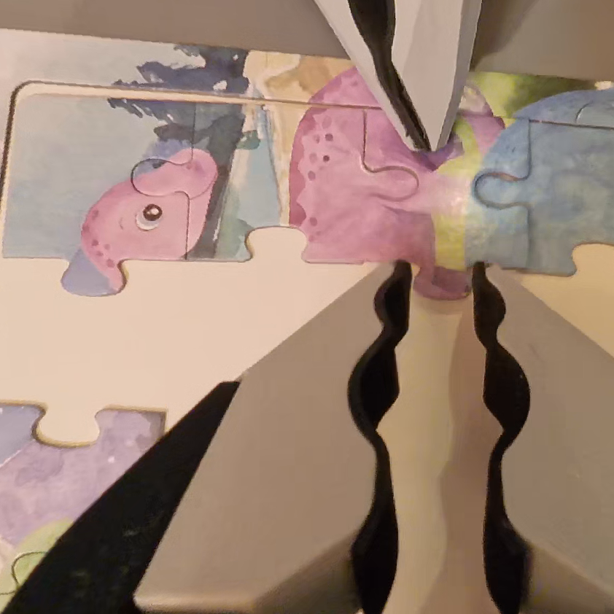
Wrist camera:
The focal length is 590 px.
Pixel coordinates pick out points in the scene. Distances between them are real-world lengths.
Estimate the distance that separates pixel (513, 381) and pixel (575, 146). 10.0 centimeters
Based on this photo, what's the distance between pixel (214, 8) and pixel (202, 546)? 15.9 centimeters
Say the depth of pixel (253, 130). 17.6 centimeters
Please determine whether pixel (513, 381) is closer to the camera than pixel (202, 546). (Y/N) N
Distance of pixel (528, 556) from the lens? 6.4 centimeters
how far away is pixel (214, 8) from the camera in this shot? 18.4 centimeters
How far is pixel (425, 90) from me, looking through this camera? 14.5 centimeters
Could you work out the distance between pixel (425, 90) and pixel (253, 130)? 5.3 centimeters
